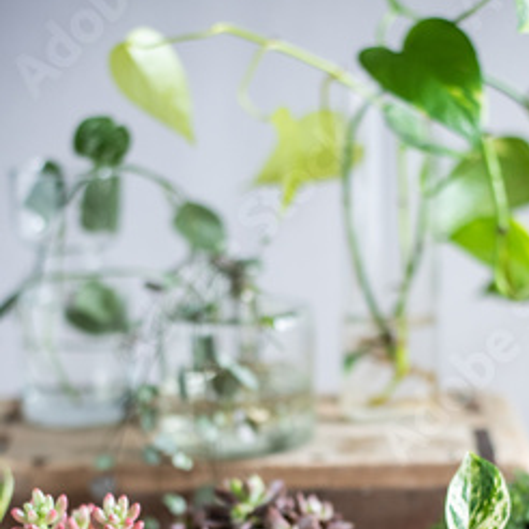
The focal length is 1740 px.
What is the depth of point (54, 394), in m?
1.240
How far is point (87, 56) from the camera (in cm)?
128.5
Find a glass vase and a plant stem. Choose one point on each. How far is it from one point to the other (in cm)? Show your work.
Glass vase: at (388, 280), depth: about 120.1 cm
Plant stem: at (351, 224), depth: about 119.0 cm
Difference across the image: about 4.5 cm
Depth difference = 120.1 - 119.0 = 1.1 cm
Total distance = sqrt(difference across the image^2 + depth difference^2) = sqrt(4.5^2 + 1.1^2) = 4.6 cm
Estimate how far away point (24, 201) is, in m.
1.160
